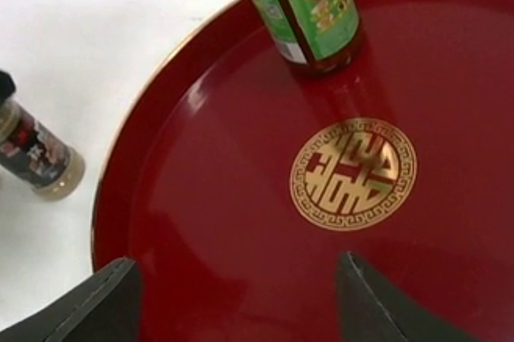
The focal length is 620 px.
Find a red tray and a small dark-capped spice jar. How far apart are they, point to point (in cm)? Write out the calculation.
Red tray: pixel (496, 152), depth ≈ 30.8 cm
Small dark-capped spice jar: pixel (13, 138), depth ≈ 37.4 cm
Difference in the image plane ≈ 26.9 cm
Depth difference = 37.4 - 30.8 = 6.6 cm
Total distance = sqrt(difference in the image plane^2 + depth difference^2) = sqrt(26.9^2 + 6.6^2) = 27.7 cm
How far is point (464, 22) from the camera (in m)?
0.356
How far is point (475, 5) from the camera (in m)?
0.358
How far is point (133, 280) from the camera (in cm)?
14.3
